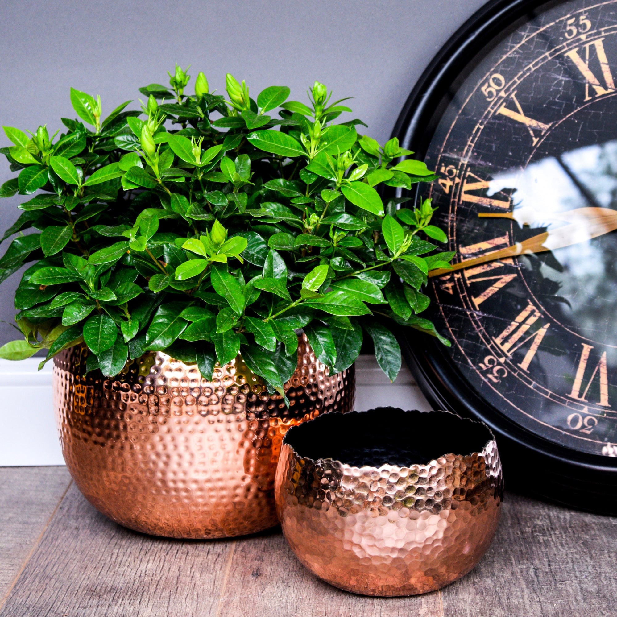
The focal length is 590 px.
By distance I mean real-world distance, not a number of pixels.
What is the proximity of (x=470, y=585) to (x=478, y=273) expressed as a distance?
0.55m

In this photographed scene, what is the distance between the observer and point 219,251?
2.39ft

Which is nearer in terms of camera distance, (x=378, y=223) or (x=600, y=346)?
(x=378, y=223)

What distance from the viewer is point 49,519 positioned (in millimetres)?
1030

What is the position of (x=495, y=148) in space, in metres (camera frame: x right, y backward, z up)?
(0.35, -1.10, 0.30)

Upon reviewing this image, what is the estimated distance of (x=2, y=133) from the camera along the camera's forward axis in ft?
3.94

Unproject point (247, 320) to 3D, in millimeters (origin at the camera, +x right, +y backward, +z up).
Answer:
(-80, -767, -16)

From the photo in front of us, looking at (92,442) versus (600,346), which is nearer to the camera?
(92,442)

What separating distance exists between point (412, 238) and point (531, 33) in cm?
49

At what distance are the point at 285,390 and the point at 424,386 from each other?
14.4 inches

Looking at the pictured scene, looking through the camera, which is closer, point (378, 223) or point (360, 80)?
point (378, 223)

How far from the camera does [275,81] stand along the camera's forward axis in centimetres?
118

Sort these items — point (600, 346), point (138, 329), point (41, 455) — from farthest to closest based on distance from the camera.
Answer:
point (41, 455) > point (600, 346) > point (138, 329)

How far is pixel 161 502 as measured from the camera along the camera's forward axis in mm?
863

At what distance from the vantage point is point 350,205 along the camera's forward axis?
0.90 metres

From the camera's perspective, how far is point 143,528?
0.91m

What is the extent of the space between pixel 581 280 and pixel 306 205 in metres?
0.56

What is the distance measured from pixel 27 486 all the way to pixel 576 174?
1.21 metres

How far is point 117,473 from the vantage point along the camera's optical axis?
2.84ft

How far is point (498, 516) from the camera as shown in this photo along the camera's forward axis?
0.79m

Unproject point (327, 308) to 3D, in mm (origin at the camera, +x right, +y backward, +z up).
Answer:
(24, -766, -1)

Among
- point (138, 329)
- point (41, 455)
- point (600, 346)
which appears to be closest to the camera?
point (138, 329)

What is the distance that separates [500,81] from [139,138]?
686mm
